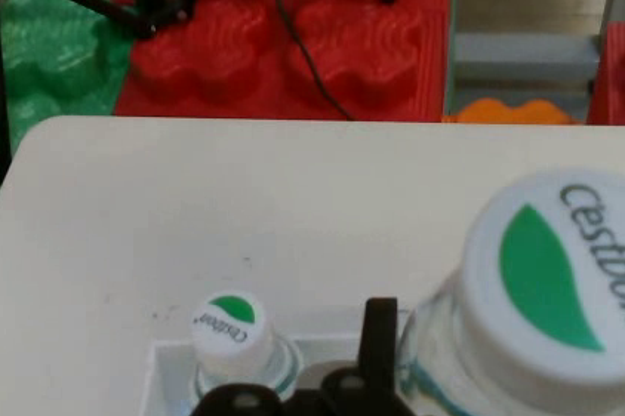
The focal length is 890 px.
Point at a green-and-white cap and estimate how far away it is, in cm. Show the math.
Pixel: (233, 335)
Endpoints: (193, 336), (273, 336)
Apparent size = 273 - 193 = 80 px
True size ≈ 3.2 cm
Depth = focal length * true size / apparent size = 890 * 3.2 / 80 = 35.6 cm
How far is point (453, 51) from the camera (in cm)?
136.8
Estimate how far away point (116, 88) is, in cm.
87.6
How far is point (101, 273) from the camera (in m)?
0.620
